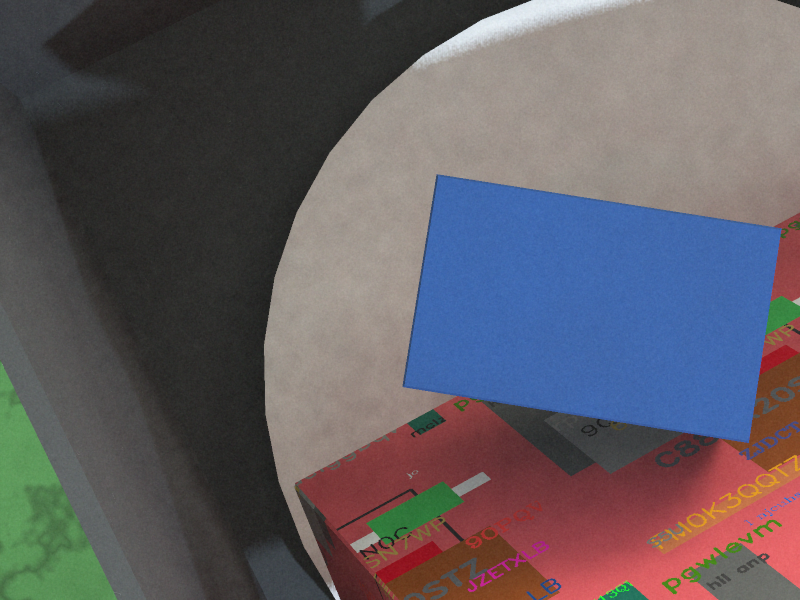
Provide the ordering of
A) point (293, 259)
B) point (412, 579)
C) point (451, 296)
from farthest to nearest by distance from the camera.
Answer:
1. point (293, 259)
2. point (412, 579)
3. point (451, 296)

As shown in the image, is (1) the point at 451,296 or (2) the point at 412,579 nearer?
(1) the point at 451,296

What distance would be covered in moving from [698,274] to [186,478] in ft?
0.63

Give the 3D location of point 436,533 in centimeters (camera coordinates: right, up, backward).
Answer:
(0.9, -5.9, -48.1)

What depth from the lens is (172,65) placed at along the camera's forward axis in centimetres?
62.4

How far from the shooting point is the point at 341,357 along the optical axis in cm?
60.4

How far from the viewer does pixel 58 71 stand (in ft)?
2.01

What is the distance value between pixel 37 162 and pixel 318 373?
0.357 feet

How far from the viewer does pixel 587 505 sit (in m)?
0.47

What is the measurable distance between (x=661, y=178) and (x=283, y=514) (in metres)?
0.16

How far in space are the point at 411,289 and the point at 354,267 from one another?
2.0cm

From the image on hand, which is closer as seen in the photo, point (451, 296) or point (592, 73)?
point (451, 296)

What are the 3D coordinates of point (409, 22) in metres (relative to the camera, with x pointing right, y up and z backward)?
(0.003, 0.091, -0.625)

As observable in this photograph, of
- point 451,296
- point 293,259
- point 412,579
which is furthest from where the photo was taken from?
point 293,259

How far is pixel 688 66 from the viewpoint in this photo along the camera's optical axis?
61.1 cm

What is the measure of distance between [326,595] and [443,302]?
202 millimetres

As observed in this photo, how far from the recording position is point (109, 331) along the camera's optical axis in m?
0.56

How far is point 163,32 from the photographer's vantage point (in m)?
0.62

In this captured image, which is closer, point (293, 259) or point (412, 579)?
point (412, 579)

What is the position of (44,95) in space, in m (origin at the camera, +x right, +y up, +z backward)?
(-0.116, 0.067, -0.623)

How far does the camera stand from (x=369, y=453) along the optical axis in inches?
20.55

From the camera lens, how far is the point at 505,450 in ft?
1.65

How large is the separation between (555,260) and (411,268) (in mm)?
177
